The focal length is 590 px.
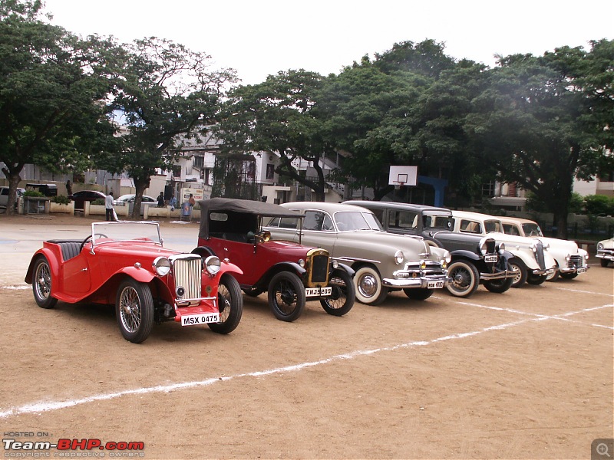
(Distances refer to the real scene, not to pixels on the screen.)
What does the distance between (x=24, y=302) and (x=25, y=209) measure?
76.8ft

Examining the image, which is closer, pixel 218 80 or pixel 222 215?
pixel 222 215

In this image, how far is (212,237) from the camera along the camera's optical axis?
33.0 ft

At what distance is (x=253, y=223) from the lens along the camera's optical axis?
383 inches

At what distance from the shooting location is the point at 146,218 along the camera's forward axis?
112 feet

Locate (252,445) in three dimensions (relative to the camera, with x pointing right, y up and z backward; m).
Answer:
(-0.39, -1.54, -4.20)

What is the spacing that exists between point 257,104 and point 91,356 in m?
28.9

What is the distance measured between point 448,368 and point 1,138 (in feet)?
91.1

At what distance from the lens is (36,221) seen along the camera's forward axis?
26.3 meters

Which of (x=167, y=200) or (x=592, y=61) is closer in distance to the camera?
(x=592, y=61)

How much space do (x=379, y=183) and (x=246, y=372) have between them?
3021 centimetres

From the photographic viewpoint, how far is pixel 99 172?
5606 centimetres

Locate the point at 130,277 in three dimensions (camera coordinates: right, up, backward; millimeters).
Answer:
(-2087, -568, -6953)

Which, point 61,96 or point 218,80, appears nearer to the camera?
point 61,96

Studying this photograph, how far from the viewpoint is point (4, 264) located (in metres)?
12.4

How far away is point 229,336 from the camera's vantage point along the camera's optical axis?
749 centimetres

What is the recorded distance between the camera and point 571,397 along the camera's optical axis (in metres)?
5.81

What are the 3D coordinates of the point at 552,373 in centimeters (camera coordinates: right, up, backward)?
(280, -164, -668)

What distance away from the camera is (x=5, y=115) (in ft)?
86.5

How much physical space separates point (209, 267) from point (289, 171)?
97.6ft

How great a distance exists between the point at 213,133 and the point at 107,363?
2996 cm

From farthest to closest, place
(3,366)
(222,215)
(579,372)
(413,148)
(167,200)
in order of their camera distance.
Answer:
(167,200)
(413,148)
(222,215)
(579,372)
(3,366)

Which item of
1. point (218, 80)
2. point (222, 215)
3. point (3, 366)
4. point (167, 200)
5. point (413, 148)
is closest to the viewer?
point (3, 366)
